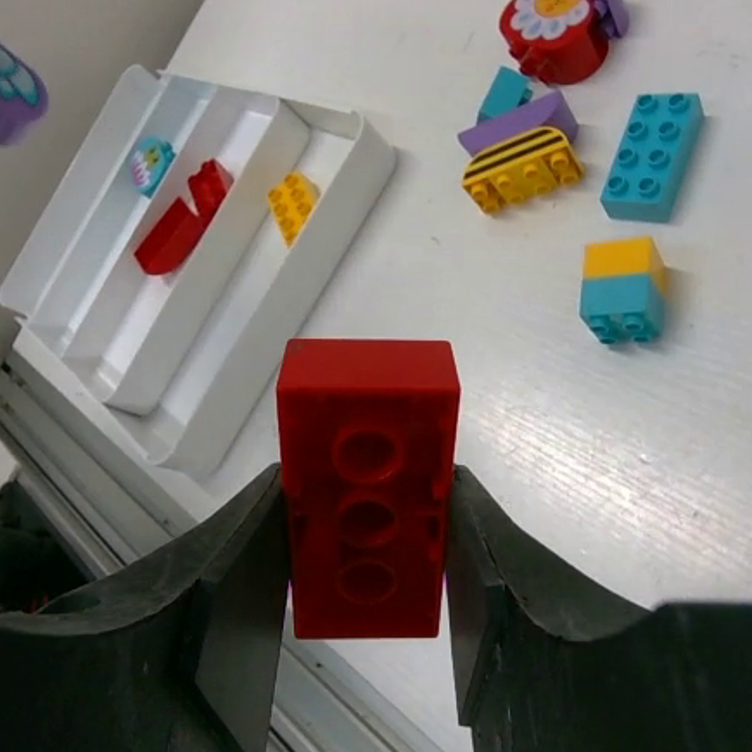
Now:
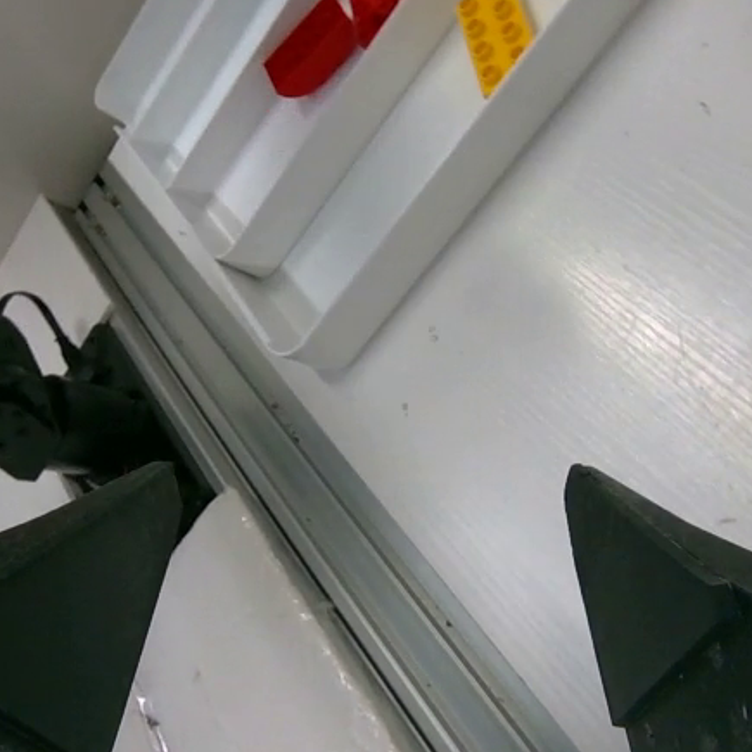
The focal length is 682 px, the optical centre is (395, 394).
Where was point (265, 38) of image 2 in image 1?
[132, 236]
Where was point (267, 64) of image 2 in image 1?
[136, 254]
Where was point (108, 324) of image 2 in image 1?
[15, 481]
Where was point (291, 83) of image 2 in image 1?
[155, 265]
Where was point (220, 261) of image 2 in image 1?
[106, 405]
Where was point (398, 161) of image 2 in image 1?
[240, 309]
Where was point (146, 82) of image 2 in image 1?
[42, 281]
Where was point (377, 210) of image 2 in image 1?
[228, 347]
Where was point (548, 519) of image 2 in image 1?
hidden
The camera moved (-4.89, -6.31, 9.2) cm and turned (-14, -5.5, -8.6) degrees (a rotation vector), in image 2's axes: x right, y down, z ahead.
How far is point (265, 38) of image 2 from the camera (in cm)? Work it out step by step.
Match in image 1: (132, 236)
Lens distortion: small
Corrected for the turn = (132, 236) rotated by (14, 5.5, 8.6) degrees = (224, 18)
Shift in x = 224 − 265 = -41 px
Pixels from centre = 224 − 395 = -171 px
Depth = (focal length × move right − pixels from centre × move ahead) ÷ shift = (682 × (-4.89) − (-171) × 9.2) ÷ (-41) = (-3334.98 − (-1573.2)) ÷ (-41) = -1761.78 ÷ (-41) = 43.0 cm
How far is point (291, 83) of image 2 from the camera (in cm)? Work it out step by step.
Match in image 1: (155, 265)
Lens distortion: small
Corrected for the turn = (155, 265) rotated by (14, 5.5, 8.6) degrees = (245, 54)
Shift in x = 245 − 291 = -46 px
Pixels from centre = 245 − 395 = -150 px
Depth = (focal length × move right − pixels from centre × move ahead) ÷ shift = (682 × (-4.89) − (-150) × 9.2) ÷ (-46) = (-3334.98 − (-1380)) ÷ (-46) = -1954.98 ÷ (-46) = 42.5 cm
